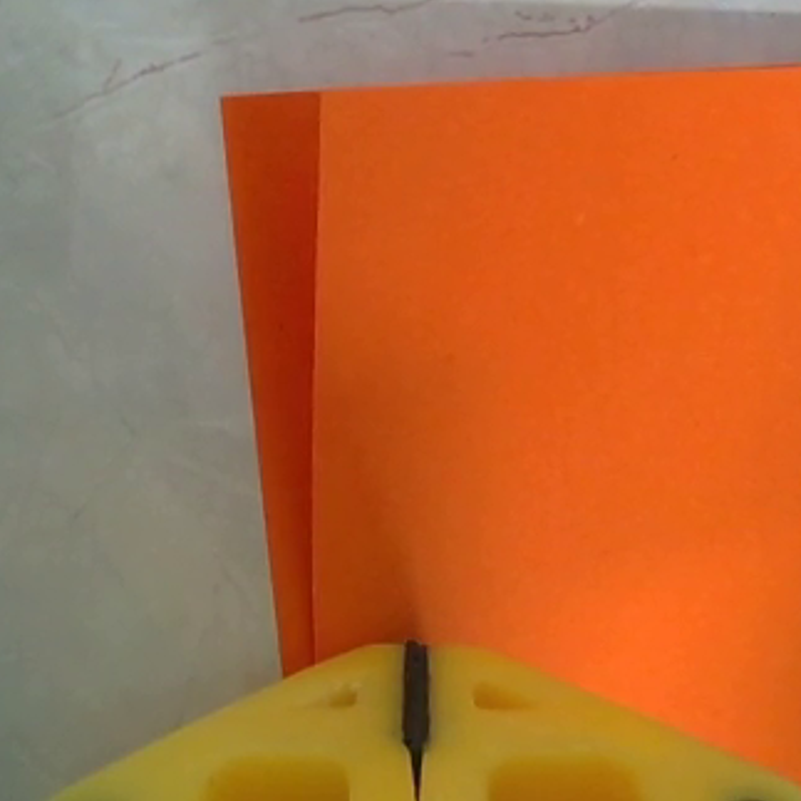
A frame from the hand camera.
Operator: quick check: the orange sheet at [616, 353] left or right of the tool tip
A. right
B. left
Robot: A
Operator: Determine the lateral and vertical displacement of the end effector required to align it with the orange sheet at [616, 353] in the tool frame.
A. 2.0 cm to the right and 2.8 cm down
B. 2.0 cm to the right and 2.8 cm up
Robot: B
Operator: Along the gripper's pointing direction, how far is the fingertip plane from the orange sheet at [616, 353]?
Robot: 1.8 cm.
